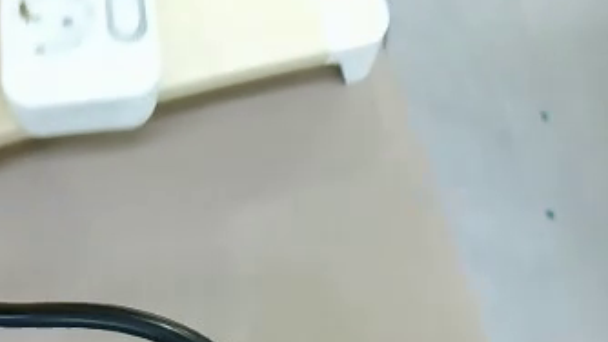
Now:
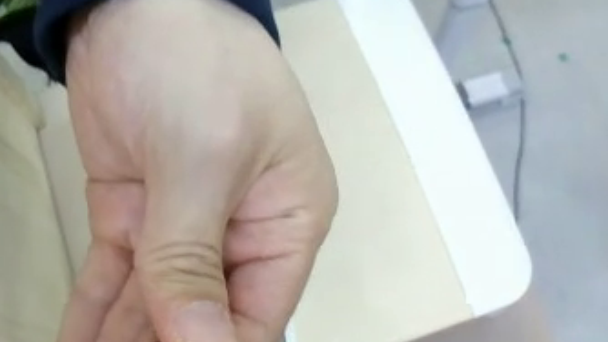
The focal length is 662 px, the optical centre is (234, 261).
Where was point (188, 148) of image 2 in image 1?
out of view
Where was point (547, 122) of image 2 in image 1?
[409, 42]
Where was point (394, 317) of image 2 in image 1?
[248, 46]
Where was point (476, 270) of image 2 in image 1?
[331, 14]
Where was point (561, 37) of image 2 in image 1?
out of view
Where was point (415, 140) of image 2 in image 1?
out of view
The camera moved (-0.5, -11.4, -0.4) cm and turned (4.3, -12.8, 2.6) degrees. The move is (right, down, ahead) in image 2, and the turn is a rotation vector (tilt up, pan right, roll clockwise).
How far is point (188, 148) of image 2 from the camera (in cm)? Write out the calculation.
Match in image 1: out of view, so can't triangulate
Depth by eye ~ 16.6 cm
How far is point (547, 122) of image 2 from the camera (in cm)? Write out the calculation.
Match in image 1: (409, 42)
Lens distortion: too large to triangulate
Depth by eye ~ 133.5 cm
